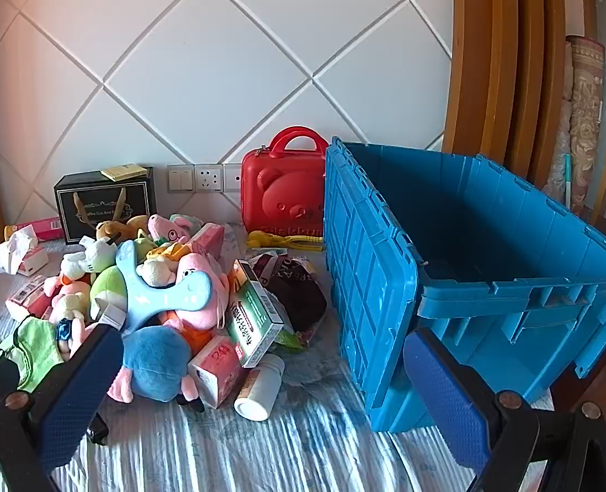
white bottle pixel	(261, 389)
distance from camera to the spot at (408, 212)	81.7 centimetres
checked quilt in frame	no
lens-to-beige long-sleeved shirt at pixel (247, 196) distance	not in view
